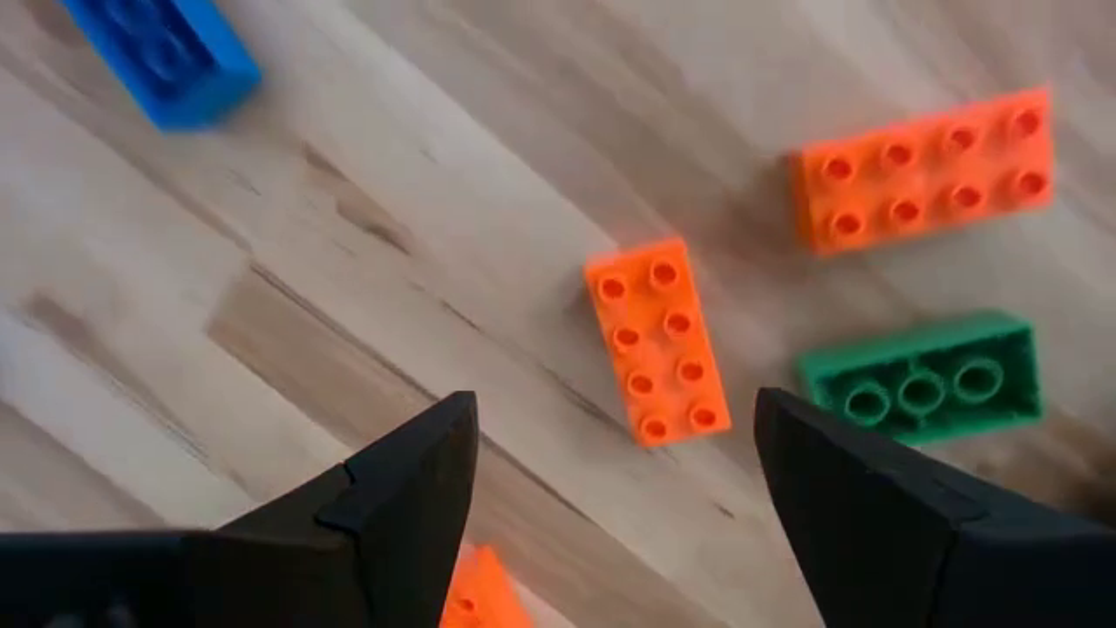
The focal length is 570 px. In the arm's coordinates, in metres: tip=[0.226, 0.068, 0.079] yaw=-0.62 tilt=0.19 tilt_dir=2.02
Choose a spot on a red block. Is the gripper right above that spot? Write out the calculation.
Red block: pixel (658, 349)
Where the gripper would land: (640, 318)
Gap right in the image ≈ 0.006 m
Gap up in the image ≈ -0.010 m
Image right, in the arm's axes = (cos(yaw), sin(yaw)) = (cos(-0.62), sin(-0.62)) = (0.814, -0.581)
Image up, in the arm's axes = (-sin(yaw), cos(yaw)) = (0.581, 0.814)
Move = gap right × image right + gap up × image up = 0.006 × (0.814, -0.581) + (-0.010) × (0.581, 0.814) = (-0.001, -0.012) m
Target = tip + move = (0.226, 0.068) + (-0.001, -0.012) = (0.225, 0.056) m
Distance to move = √((-0.001)² + (-0.012)²) = 0.012 m
Lined up (within 0.02 m)? 0.012 < 0.02, so yes
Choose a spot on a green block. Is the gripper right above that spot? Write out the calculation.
Green block: pixel (921, 370)
Where the gripper would land: (640, 318)
Gap right in the image ≈ 0.085 m
Gap up in the image ≈ -0.013 m
Image right, in the arm's axes = (cos(yaw), sin(yaw)) = (cos(-0.62), sin(-0.62)) = (0.814, -0.581)
Image up, in the arm's axes = (-sin(yaw), cos(yaw)) = (0.581, 0.814)
Move = gap right × image right + gap up × image up = 0.085 × (0.814, -0.581) + (-0.013) × (0.581, 0.814) = (0.062, -0.060) m
Target = tip + move = (0.226, 0.068) + (0.062, -0.060) = (0.288, 0.008) m
Distance to move = √(0.062² + (-0.060)²) = 0.086 m
Lined up (within 0.02 m)? 0.086 ≥ 0.02, so no
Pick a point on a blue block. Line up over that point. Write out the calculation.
Blue block: pixel (166, 63)
Where the gripper would land: (640, 318)
Gap right in the image ≈ -0.151 m
Gap up in the image ≈ 0.076 m
Image right, in the arm's axes = (cos(yaw), sin(yaw)) = (cos(-0.62), sin(-0.62)) = (0.814, -0.581)
Image up, in the arm's axes = (-sin(yaw), cos(yaw)) = (0.581, 0.814)
Move = gap right × image right + gap up × image up = -0.151 × (0.814, -0.581) + 0.076 × (0.581, 0.814) = (-0.079, 0.150) m
Target = tip + move = (0.226, 0.068) + (-0.079, 0.150) = (0.147, 0.218) m
Distance to move = √((-0.079)² + 0.150²) = 0.170 m
Lined up to begin with (within 0.02 m)? 0.170 ≥ 0.02, so no
